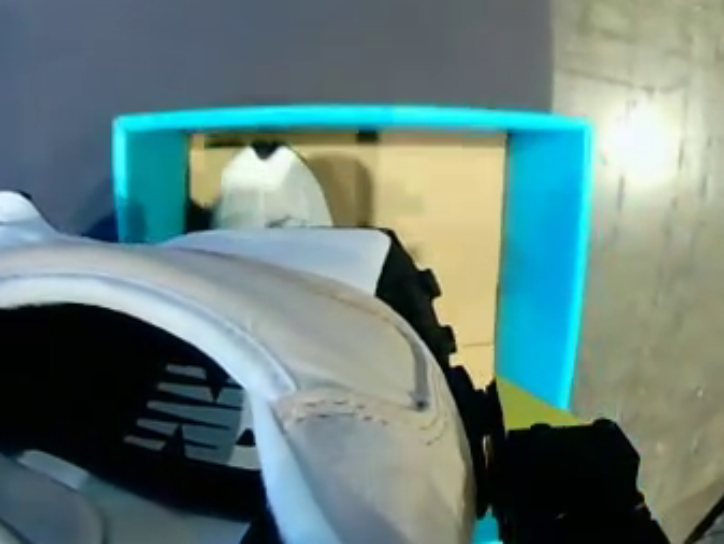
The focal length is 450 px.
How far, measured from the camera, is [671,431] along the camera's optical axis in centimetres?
160.0

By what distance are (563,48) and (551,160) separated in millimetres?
1049

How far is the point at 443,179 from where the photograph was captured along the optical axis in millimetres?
388

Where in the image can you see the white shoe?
[168, 334]

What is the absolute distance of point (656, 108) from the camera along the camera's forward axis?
1153 mm

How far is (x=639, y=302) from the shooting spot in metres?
1.362

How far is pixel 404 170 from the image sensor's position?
1.258 feet

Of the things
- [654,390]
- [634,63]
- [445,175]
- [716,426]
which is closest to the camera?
[445,175]

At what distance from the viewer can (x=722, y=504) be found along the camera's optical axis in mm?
1867

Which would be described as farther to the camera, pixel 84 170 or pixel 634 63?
pixel 634 63

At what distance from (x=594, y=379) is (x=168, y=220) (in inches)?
60.31

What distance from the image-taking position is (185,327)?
88 millimetres

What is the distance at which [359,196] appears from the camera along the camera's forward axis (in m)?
0.388

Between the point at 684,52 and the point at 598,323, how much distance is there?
99.5 cm

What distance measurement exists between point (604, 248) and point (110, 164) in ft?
4.459

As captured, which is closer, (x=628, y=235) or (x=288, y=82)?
(x=288, y=82)

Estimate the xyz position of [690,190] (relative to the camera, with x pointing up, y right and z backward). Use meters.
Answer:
(0.261, 1.130, -1.249)

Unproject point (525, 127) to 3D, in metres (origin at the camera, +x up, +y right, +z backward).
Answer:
(0.089, 0.099, -0.256)
